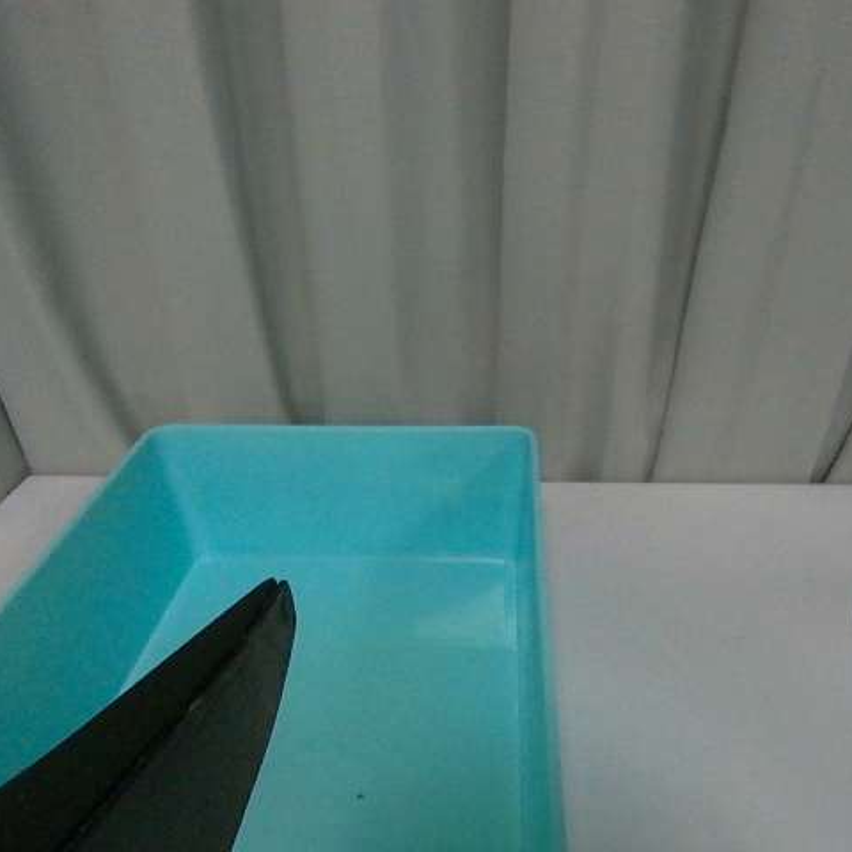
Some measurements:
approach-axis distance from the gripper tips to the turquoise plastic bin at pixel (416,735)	0.167m
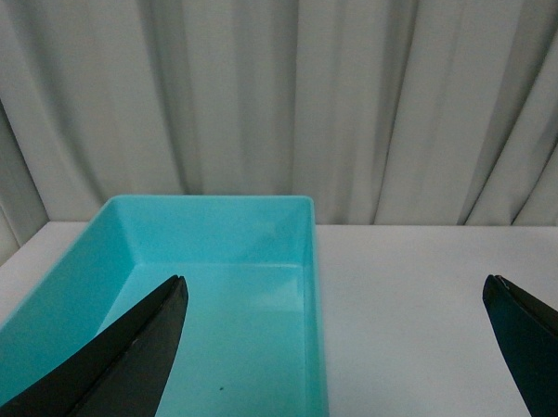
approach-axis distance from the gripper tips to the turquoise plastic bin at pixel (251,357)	0.167m
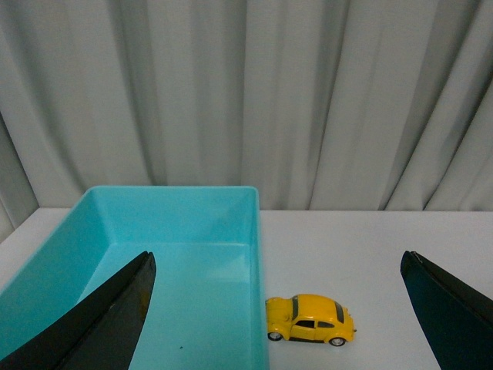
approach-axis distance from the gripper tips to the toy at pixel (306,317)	0.142m
